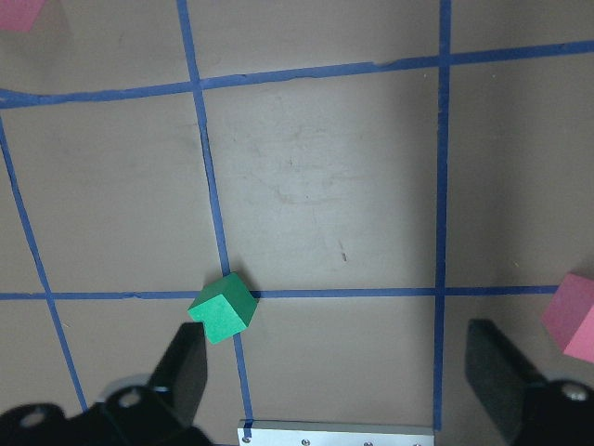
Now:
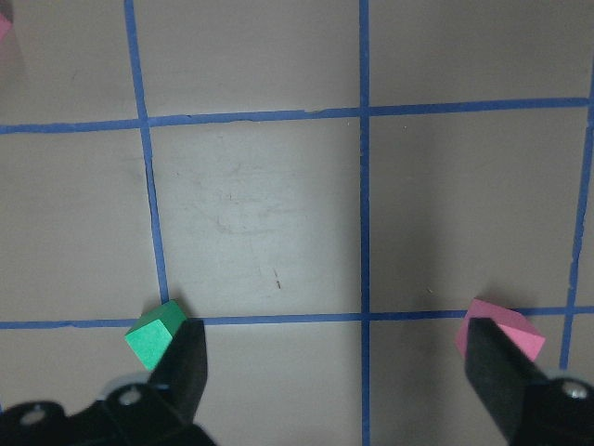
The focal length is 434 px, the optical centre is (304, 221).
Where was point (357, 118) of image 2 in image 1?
[436, 68]
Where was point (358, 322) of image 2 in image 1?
[432, 297]
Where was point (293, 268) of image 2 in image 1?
[360, 240]
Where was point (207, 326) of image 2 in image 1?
[268, 300]
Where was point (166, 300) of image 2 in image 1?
[227, 273]
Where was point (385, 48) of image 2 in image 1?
out of view
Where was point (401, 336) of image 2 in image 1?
[480, 313]
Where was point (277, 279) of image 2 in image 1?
[342, 251]
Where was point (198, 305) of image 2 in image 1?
[260, 278]
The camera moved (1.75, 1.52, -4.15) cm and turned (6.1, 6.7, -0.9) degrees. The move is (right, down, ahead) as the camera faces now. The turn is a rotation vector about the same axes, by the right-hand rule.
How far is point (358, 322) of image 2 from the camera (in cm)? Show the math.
Same point in image 1: (432, 297)
Lens distortion: small
Corrected for the turn = (432, 297) rotated by (-6.1, -6.7, 0.9) degrees = (379, 345)
Shift in y = 345 − 322 = 23 px
Pixels from centre = 345 − 221 = 124 px
Depth = (focal length × move down − pixels from centre × move ahead) / shift = (434 × 1.52 − 124 × (-4.15)) / 23 = (659.68 − (-514.6)) / 23 = 1174.28 / 23 = 51.1 cm
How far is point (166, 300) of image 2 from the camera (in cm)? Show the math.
Same point in image 1: (227, 273)
Lens distortion: small
Corrected for the turn = (227, 273) rotated by (-6.1, -6.7, 0.9) degrees = (170, 321)
Shift in y = 321 − 300 = 21 px
Pixels from centre = 321 − 221 = 100 px
Depth = (focal length × move down − pixels from centre × move ahead) / shift = (434 × 1.52 − 100 × (-4.15)) / 21 = (659.68 − (-415)) / 21 = 1074.68 / 21 = 51.2 cm
